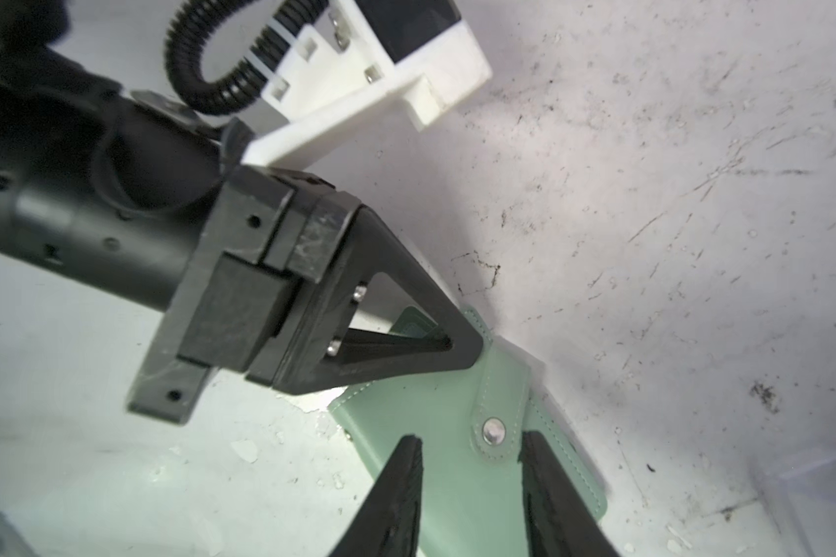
Prompt: Tell me if the card holder at x=440, y=409 is further right than the fingers. Reply YES or NO.
Response: NO

Prompt: Tell me whether the jaws would still fall short of the card holder at x=440, y=409 once pushed 22 mm along their axis. Reply YES or NO.
Response: YES

